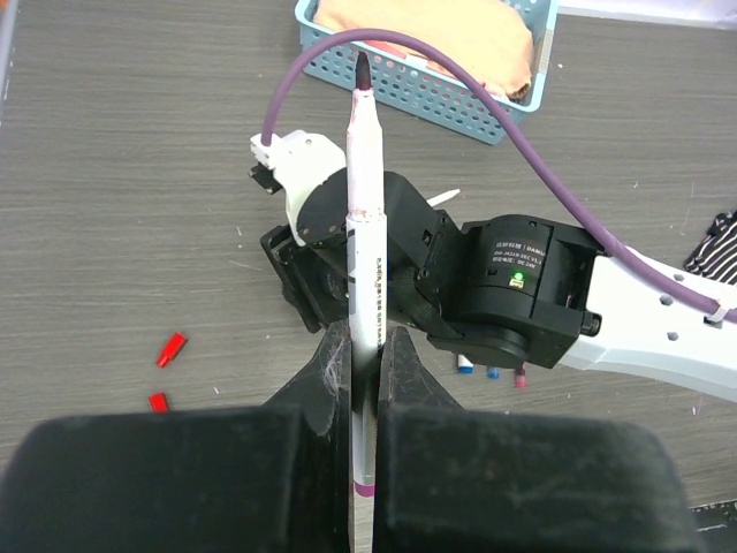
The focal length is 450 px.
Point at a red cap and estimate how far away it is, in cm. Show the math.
Location: (177, 340)
Endpoints: (159, 366), (182, 335)
Apparent span = √((182 - 159)² + (366 - 335)²) = 39 px
True span ≈ 3.5 cm
Depth = focal length · true span / apparent span = 450 · 3.5 / 39 = 40.4 cm
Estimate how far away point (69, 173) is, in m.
0.468
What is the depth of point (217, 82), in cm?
54.0
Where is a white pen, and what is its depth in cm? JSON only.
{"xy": [364, 152], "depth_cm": 9.9}
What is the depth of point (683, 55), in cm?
72.6
